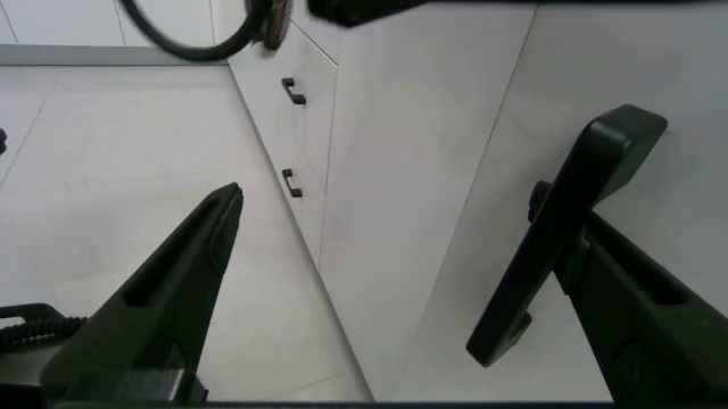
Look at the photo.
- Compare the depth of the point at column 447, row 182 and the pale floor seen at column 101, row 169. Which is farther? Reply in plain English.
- The pale floor seen at column 101, row 169 lies farther out.
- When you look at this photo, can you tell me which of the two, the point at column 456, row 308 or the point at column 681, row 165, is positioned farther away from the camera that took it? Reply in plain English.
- The point at column 456, row 308 is the more distant one.
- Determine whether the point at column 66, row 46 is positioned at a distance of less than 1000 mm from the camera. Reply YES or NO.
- NO
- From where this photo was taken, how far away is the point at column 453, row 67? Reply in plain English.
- The point at column 453, row 67 sits about 304 mm away.
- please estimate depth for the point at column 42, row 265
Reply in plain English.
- About 849 mm.
